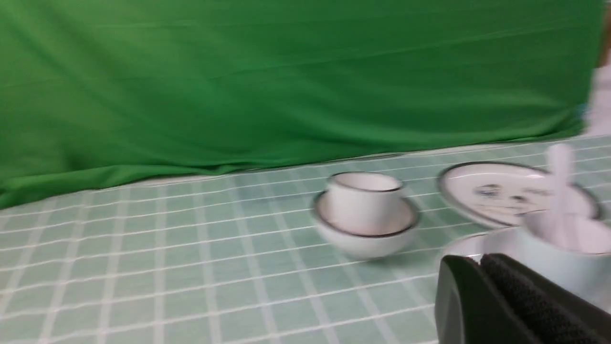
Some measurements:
Prompt: Please work out how wide the cup at 363,191 is.
[1] 74 mm
[2] 48 mm
[3] 31 mm
[4] 20 mm
Response: 1

Prompt: How far off is the cup at 363,191 from whoever took this picture?
[1] 584 mm
[2] 417 mm
Response: 2

